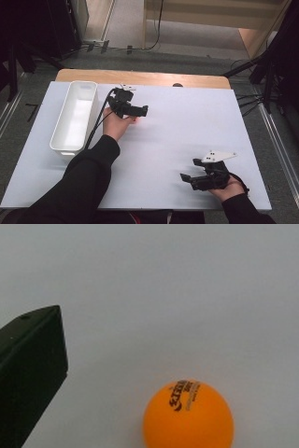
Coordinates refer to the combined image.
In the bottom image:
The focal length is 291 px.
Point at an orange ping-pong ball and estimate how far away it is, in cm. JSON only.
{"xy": [187, 426], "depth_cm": 11.3}
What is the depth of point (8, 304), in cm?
17.4
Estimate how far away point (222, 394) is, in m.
0.16
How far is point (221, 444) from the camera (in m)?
0.12
